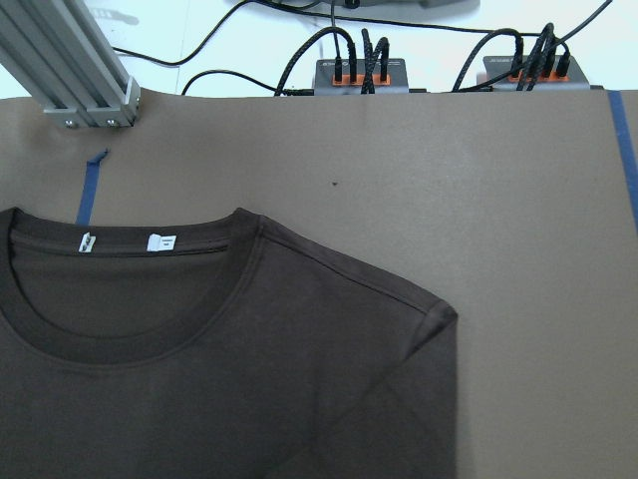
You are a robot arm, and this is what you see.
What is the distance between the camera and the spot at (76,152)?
The spot at (76,152) lies at roughly 36.1 centimeters from the camera.
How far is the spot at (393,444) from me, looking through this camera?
The distance between the camera and the spot at (393,444) comes out to 28.0 centimeters.
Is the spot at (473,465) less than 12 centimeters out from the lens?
No.
